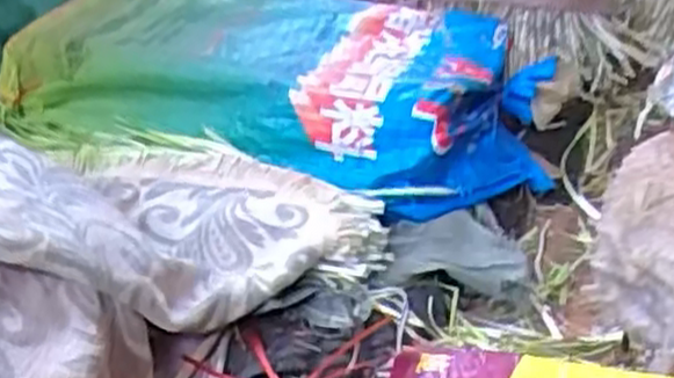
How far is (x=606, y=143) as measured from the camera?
1.33m

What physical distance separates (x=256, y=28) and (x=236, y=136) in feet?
0.51

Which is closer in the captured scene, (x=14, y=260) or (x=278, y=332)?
(x=14, y=260)

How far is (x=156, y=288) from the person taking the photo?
851 millimetres

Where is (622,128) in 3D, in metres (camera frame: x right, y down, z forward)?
(0.413, -0.088, 1.337)

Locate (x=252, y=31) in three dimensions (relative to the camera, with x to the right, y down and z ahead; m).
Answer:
(-0.110, -0.202, 1.170)

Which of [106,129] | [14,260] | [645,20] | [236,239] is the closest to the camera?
[14,260]

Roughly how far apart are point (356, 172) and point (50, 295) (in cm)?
43.2

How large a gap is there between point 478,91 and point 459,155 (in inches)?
3.22

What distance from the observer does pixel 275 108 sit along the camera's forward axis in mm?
1082

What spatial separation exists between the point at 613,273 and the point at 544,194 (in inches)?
16.49

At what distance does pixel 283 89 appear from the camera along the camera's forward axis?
1094 mm

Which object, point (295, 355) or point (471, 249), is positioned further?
point (471, 249)

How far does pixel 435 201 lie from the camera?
3.551 feet

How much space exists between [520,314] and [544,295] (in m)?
0.08

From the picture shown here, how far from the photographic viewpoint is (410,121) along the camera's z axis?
3.495 feet

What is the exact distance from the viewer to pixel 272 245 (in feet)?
3.26

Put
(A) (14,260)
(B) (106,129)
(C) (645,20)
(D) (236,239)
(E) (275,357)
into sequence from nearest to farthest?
(A) (14,260)
(E) (275,357)
(D) (236,239)
(B) (106,129)
(C) (645,20)

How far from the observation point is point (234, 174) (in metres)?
1.04

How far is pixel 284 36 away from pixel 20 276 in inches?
21.35

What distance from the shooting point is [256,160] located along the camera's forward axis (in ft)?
3.51

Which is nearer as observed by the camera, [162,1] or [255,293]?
[255,293]

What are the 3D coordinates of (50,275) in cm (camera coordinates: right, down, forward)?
(-25.0, 7.5, 77.4)
